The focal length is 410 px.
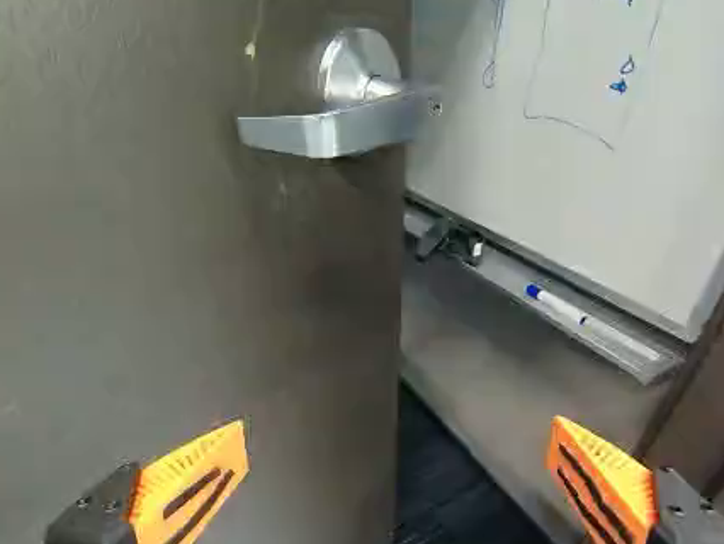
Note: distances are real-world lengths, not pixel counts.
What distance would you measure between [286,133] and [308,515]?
0.443 m

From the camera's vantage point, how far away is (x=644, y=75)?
522mm

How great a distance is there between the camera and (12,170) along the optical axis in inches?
7.63

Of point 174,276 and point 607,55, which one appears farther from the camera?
point 607,55

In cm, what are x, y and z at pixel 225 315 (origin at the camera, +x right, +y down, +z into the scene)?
(-9.9, 3.3, 30.0)

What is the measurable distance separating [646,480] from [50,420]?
0.293 meters

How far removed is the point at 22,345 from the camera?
0.211m

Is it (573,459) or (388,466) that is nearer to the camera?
(573,459)

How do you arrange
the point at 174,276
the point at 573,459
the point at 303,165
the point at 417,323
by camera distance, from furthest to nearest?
the point at 417,323 → the point at 303,165 → the point at 174,276 → the point at 573,459

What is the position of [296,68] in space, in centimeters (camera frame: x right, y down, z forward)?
(-4.2, -13.0, 29.0)

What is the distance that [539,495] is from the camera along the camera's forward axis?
0.991m

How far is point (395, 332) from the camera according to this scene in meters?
0.492

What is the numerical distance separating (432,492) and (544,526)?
31.6cm

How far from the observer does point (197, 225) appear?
26.7cm

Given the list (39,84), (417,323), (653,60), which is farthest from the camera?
(417,323)

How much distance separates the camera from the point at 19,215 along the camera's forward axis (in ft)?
0.653

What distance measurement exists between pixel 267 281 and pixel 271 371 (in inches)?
3.33

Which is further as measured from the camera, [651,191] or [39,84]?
[651,191]

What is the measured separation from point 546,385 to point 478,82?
0.677 m

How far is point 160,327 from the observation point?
265 mm

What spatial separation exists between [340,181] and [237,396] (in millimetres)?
197

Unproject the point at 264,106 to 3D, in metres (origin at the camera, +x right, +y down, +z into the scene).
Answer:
(-0.061, -0.102, 0.280)

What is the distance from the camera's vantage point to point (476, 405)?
46.21 inches
